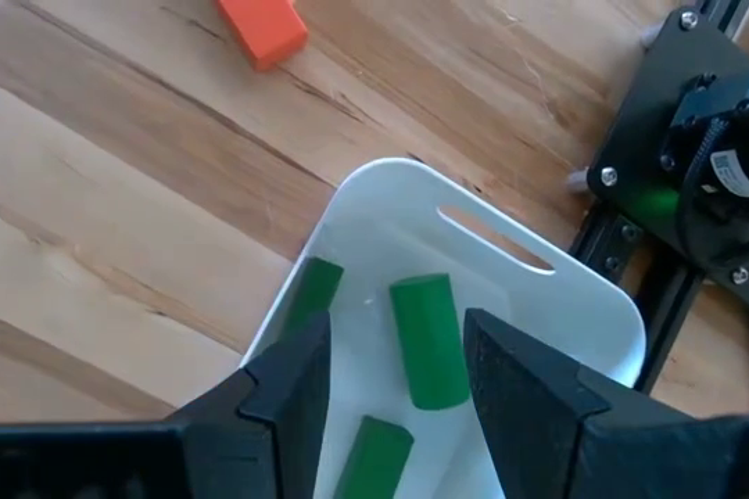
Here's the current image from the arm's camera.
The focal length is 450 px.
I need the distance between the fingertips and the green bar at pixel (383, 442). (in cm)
13.7 cm

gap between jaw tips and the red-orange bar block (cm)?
17.2 cm

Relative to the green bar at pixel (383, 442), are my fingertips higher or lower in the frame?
higher

